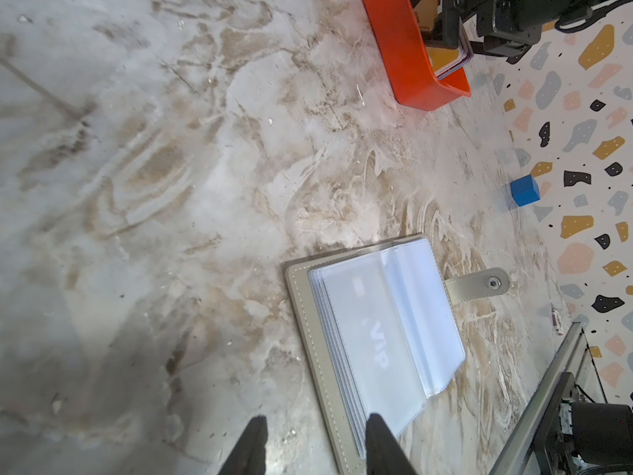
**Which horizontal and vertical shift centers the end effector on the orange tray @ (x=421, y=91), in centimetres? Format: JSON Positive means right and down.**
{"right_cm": 10.3, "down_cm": -10.0}

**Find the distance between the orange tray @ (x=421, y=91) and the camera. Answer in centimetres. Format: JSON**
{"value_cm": 27.4}

